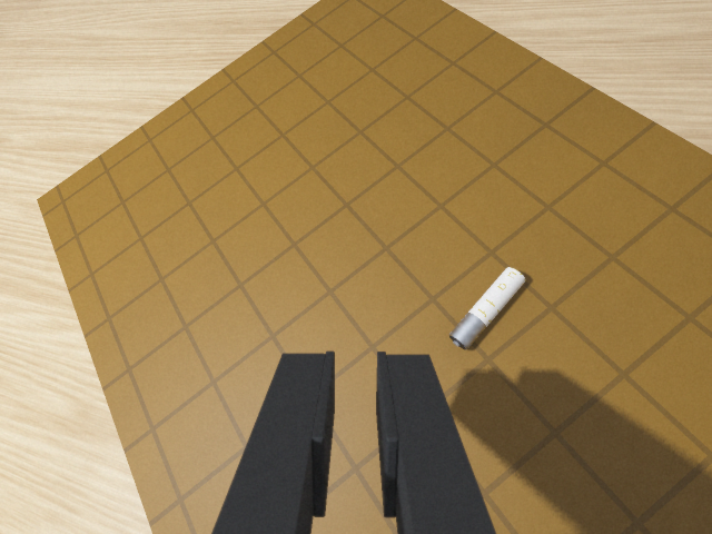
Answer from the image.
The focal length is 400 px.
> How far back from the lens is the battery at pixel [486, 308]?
18.3 centimetres.
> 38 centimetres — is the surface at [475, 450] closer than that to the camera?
Yes.
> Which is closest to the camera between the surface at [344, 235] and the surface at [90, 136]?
The surface at [344, 235].
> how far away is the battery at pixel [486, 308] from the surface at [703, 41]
20.6 centimetres.
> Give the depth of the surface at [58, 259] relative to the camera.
27.2 centimetres.
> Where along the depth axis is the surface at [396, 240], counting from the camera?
22.0 centimetres.
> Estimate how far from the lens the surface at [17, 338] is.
25.3 centimetres.
